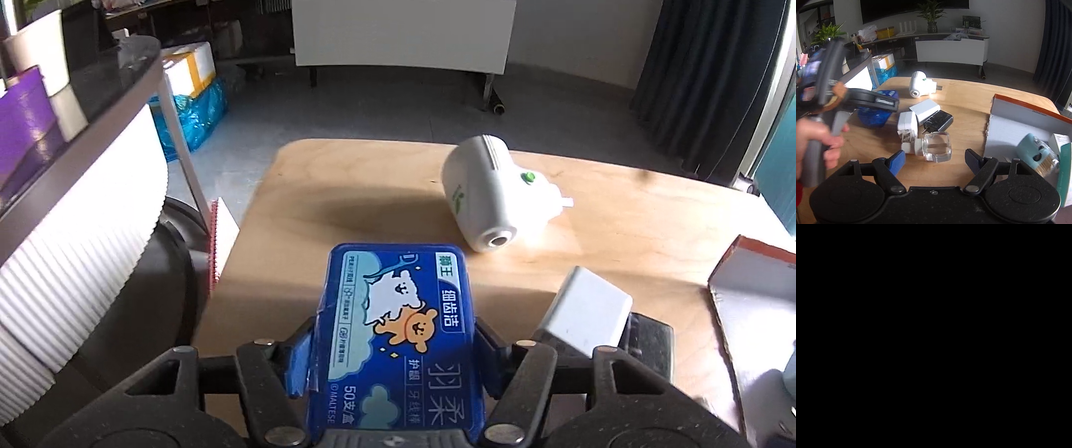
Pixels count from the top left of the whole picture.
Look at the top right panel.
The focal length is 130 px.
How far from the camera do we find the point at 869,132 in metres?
0.23

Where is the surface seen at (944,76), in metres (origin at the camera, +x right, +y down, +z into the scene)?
(0.085, -0.418, 1.153)

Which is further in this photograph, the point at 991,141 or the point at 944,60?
the point at 944,60

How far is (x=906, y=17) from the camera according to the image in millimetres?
1035

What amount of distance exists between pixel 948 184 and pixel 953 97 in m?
0.20

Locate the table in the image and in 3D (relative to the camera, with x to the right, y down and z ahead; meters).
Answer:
(968, 96), at (0.077, -0.060, 0.297)

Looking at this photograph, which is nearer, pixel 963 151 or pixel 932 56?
pixel 963 151

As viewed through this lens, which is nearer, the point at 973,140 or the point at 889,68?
the point at 973,140

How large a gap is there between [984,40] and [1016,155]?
3.378ft

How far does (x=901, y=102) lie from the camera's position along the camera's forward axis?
0.29 meters

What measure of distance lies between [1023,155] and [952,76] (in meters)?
1.10

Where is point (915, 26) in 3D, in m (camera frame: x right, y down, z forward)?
(-0.215, -1.022, 1.092)

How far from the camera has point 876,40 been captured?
1.05m

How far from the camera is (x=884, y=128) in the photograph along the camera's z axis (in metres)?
0.24

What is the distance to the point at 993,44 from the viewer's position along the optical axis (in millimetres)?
1106

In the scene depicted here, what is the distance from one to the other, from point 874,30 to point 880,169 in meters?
1.54

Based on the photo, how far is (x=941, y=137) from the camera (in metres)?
0.17

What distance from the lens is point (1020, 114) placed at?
0.694 ft

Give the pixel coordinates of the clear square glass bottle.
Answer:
[937,148]
